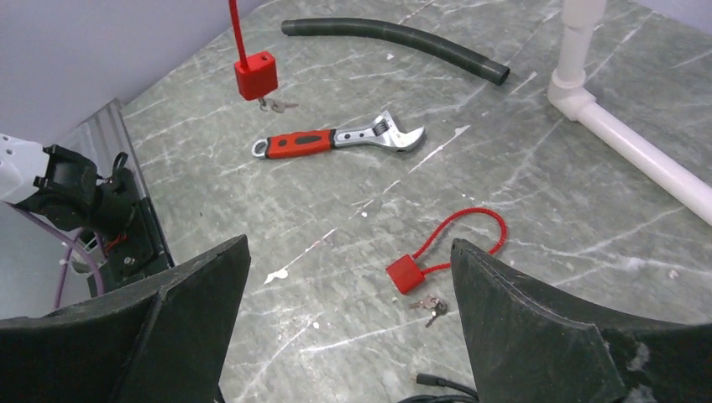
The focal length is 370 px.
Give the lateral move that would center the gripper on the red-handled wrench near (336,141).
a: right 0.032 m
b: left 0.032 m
b
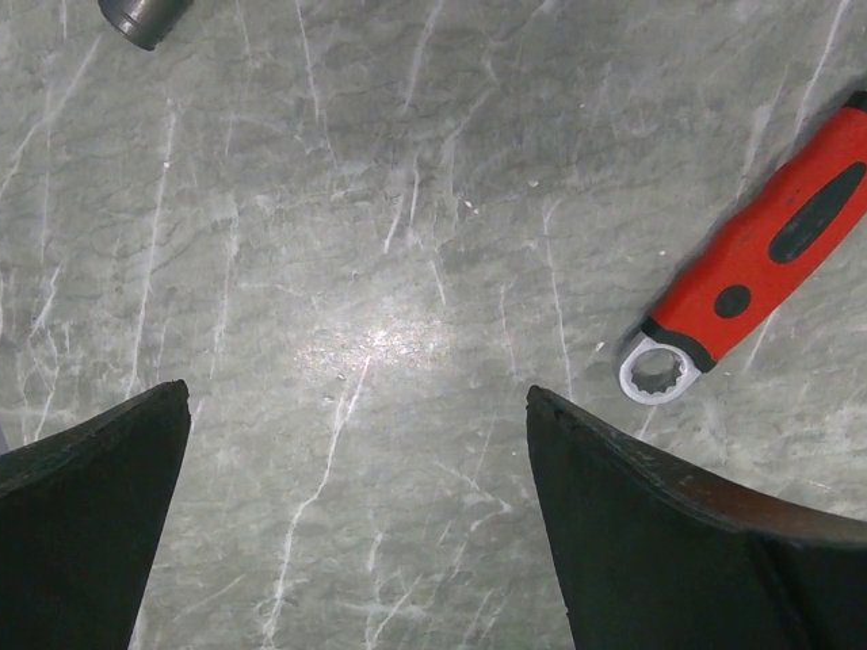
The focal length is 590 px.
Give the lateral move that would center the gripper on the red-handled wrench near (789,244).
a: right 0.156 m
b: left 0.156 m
a
